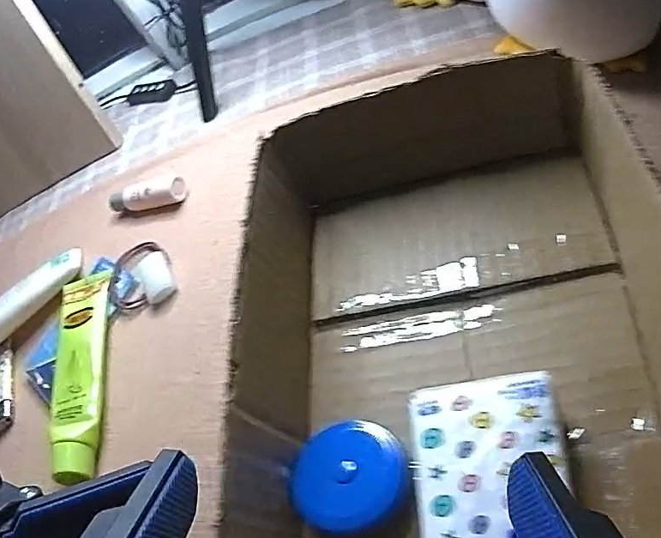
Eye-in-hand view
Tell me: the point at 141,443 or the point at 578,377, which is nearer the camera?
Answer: The point at 578,377
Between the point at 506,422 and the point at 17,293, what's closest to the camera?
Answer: The point at 506,422
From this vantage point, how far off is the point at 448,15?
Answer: 39.5 centimetres
